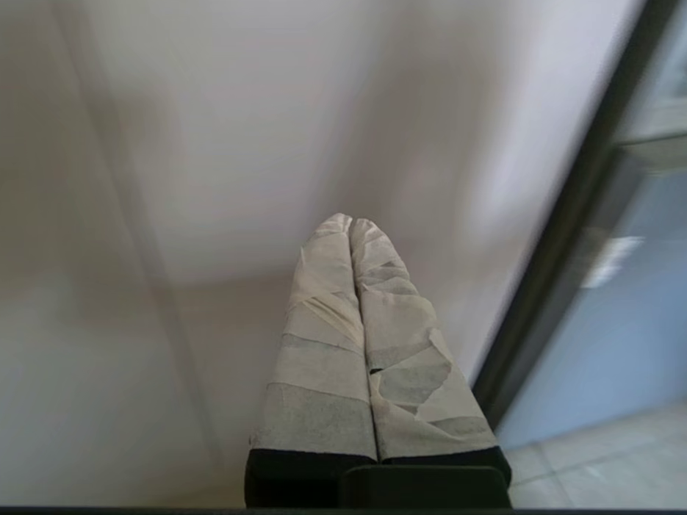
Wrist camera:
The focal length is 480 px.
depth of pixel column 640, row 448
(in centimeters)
Approximately 119.7 cm.
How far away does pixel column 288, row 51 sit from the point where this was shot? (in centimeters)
Approximately 42.0 cm.
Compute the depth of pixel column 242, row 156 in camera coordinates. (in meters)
Approximately 0.480 m.
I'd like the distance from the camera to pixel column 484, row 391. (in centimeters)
Approximately 103.7 cm.
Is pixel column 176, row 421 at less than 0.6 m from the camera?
No.
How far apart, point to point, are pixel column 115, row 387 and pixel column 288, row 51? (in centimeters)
Approximately 54.0 cm.
